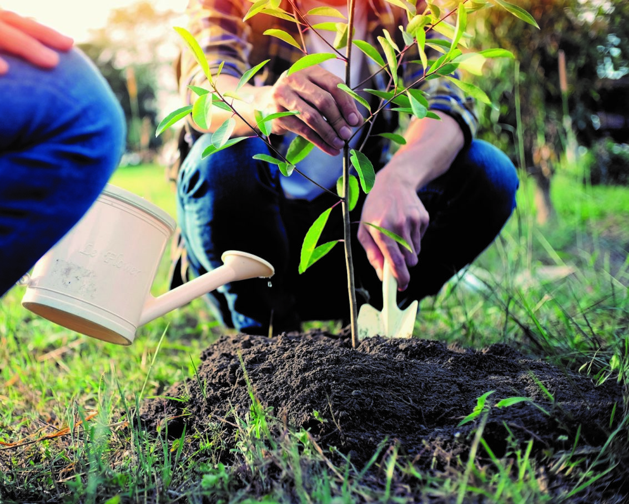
Set the gripper width for the garden trowel at column 388, row 314: how wide is it? Measure in metres. -> 0.09
Give me the width of the cream watering can, please. Measure in metres. -> 0.21
Quick one: depth of the cream watering can? Measure in metres. -> 1.11
The blue jeans at column 283, row 226 — depth? Measure in metres. -> 1.45
What is the Euclidean distance between the garden trowel at column 388, row 314 and the blue jeans at column 283, row 226? Measure in metres. -> 0.28
